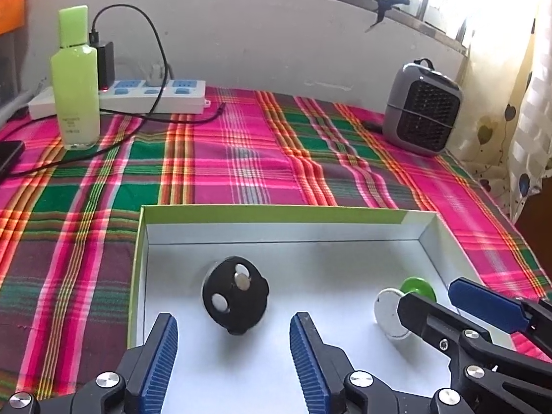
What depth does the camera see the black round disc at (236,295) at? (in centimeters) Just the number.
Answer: 16.4
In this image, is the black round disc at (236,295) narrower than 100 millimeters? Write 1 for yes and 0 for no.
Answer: 1
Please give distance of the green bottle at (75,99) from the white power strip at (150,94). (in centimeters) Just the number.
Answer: 12.1
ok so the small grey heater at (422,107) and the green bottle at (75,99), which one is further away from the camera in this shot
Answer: small grey heater
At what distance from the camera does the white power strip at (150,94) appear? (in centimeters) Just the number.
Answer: 34.8
